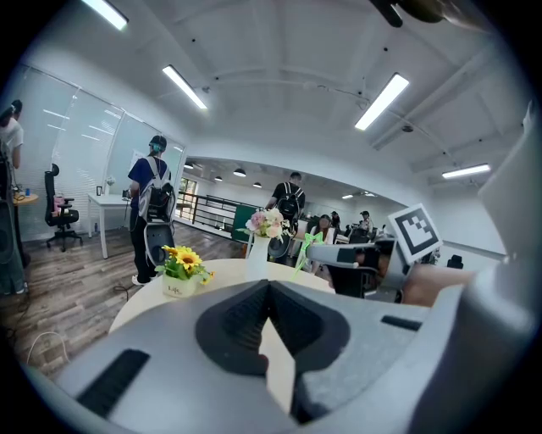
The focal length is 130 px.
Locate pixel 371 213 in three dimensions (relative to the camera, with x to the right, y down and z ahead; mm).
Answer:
(3698, -139, 3943)

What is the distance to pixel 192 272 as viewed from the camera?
0.377 metres

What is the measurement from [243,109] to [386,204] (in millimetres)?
5668

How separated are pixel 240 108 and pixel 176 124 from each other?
1.712 metres

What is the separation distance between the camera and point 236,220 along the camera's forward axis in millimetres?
2955

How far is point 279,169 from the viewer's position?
297.5 cm

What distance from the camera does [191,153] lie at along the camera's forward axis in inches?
121.56

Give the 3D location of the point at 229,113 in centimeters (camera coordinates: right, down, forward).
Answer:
(-112.6, -287.5, 287.1)

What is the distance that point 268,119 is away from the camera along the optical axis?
277.1 centimetres

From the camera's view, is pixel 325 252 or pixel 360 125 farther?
pixel 360 125

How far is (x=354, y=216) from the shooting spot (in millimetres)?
4064

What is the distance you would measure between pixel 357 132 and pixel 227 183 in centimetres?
439.1

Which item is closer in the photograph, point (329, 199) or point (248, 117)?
point (248, 117)

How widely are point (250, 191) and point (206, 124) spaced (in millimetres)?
2576

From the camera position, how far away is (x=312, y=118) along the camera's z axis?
2645mm

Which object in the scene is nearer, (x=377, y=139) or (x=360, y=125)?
(x=360, y=125)

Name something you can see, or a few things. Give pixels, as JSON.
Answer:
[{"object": "stick", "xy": [299, 268]}]

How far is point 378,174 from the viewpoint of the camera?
8.536ft
